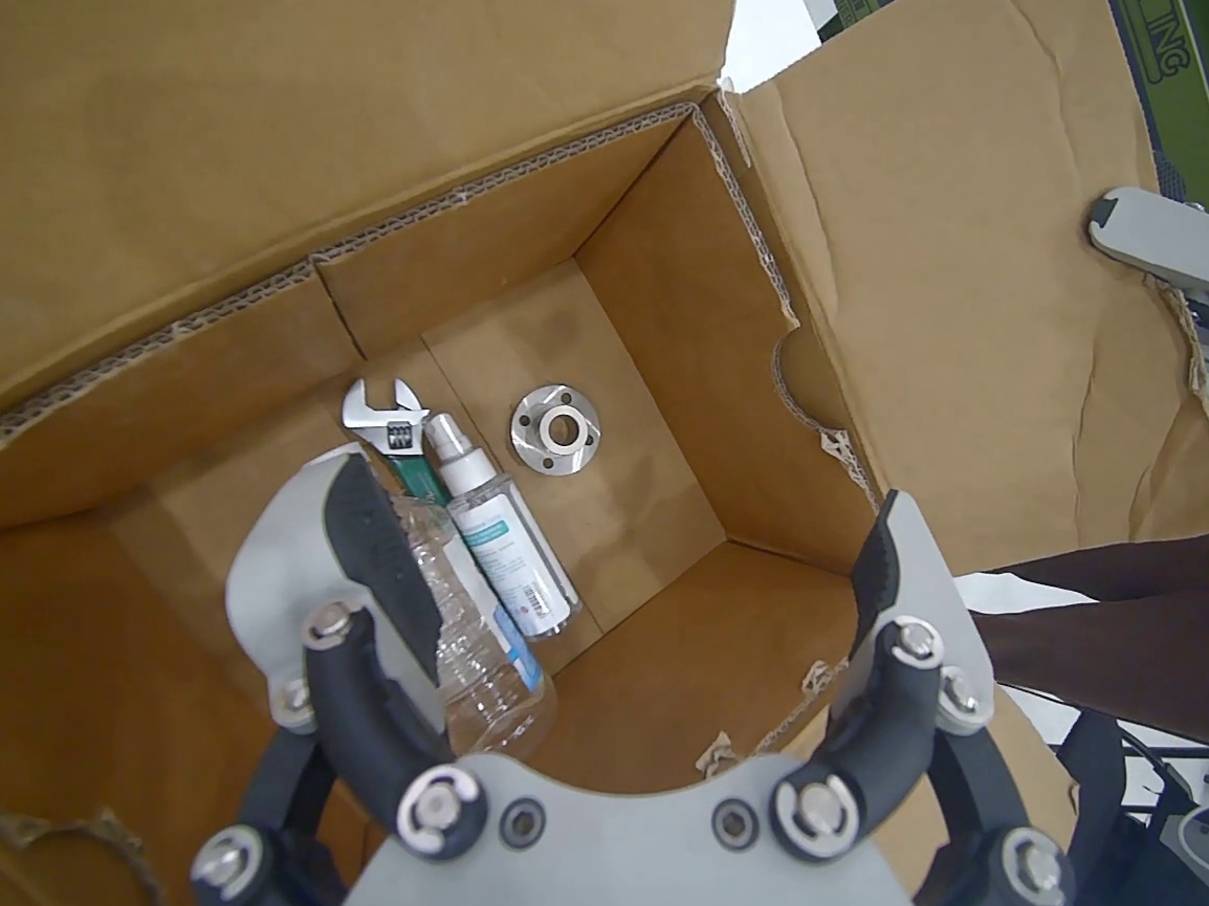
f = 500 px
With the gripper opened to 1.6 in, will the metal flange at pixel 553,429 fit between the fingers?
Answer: No.
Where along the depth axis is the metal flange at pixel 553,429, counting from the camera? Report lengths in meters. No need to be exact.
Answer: 0.30 m.
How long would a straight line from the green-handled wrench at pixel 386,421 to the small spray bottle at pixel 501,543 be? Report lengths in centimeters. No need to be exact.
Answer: 9 cm.
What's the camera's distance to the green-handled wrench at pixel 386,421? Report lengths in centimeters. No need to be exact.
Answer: 26 cm.
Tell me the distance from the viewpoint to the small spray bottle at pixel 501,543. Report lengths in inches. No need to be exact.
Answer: 10 in.
